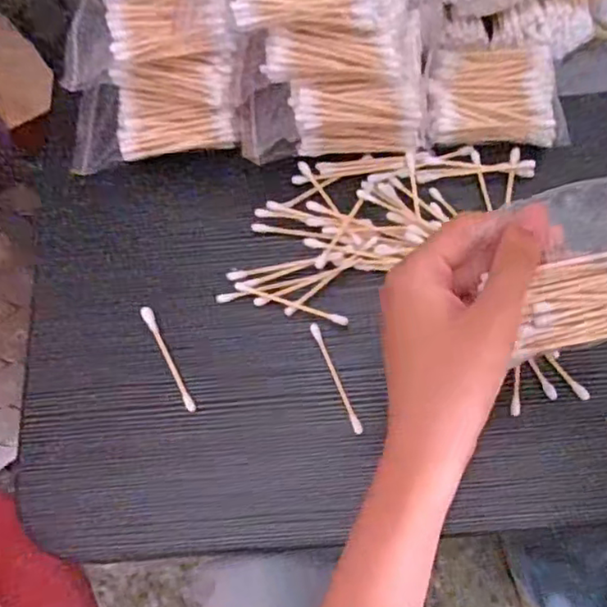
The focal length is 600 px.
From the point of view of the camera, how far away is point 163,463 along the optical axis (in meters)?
0.38

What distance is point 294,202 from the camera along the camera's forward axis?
1.265 ft

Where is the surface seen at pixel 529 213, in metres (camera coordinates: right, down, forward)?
(0.099, -0.037, 0.262)

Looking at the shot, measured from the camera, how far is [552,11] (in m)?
0.39

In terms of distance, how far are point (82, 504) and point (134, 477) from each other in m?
0.03

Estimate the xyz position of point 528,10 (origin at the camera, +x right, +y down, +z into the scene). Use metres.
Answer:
(0.139, -0.172, 0.390)

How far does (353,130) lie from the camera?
390 millimetres

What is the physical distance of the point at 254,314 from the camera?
421mm

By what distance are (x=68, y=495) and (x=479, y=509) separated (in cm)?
23.4

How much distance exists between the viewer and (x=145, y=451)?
0.38 metres

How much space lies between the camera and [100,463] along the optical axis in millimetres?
362

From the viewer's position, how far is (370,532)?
24.1 centimetres

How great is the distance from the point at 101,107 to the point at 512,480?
0.34 meters

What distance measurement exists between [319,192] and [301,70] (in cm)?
6.6

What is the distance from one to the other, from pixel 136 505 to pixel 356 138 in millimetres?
259

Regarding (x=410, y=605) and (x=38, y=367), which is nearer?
(x=410, y=605)

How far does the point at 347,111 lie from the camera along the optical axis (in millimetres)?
360

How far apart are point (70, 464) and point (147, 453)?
0.04 metres

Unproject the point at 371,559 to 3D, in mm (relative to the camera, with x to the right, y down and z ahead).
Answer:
(29, 109, 237)
